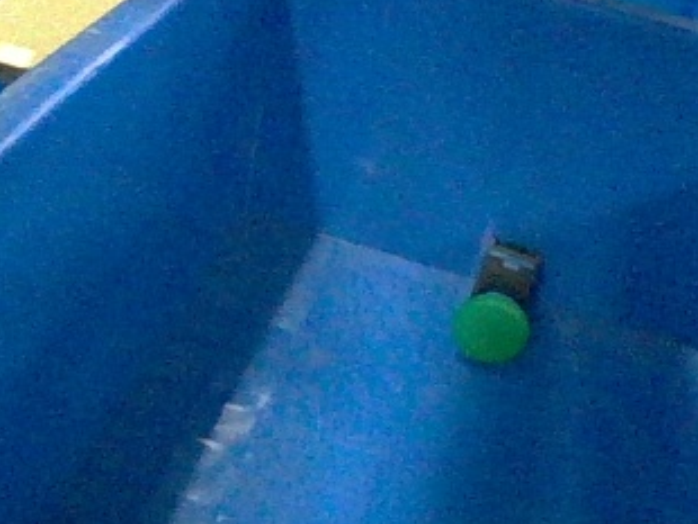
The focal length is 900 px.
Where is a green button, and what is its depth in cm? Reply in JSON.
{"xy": [491, 322], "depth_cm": 45.2}
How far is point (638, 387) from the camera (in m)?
0.48
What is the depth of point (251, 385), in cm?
43.4
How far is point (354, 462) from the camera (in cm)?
41.3
